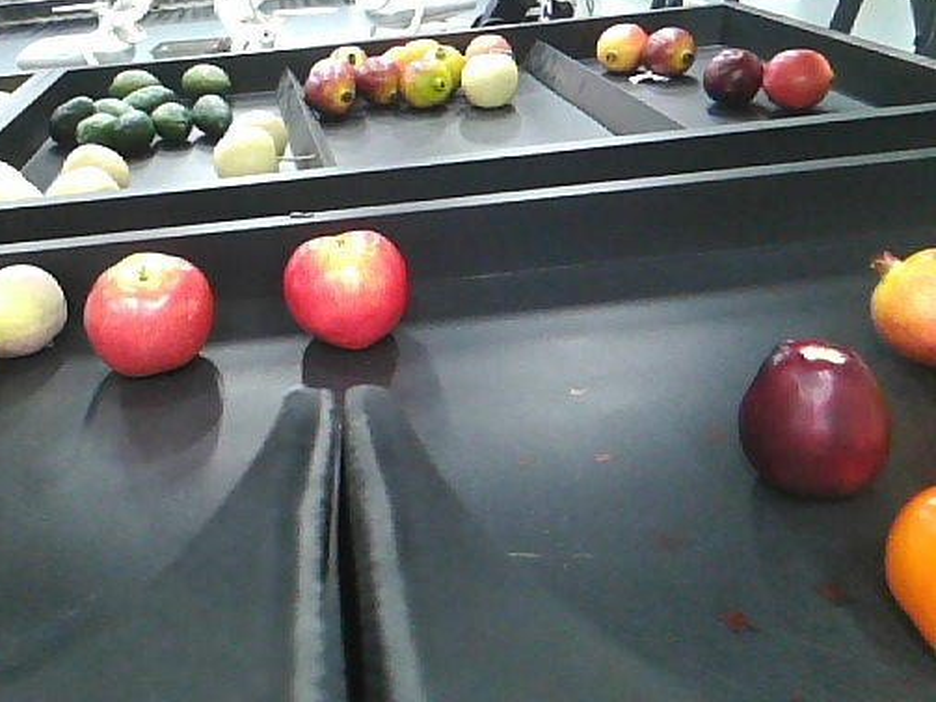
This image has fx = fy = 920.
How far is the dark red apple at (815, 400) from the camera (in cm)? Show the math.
Actual size ~ 8.4 cm
Edge pixels: (815, 339), (815, 496)
Size in the image = 496 - 339 = 157 px
Depth = focal length * actual size / size in the image = 920 * 8.4 / 157 = 49.2 cm
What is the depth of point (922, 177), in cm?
83.2
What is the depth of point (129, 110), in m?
1.366
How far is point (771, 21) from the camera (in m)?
1.443
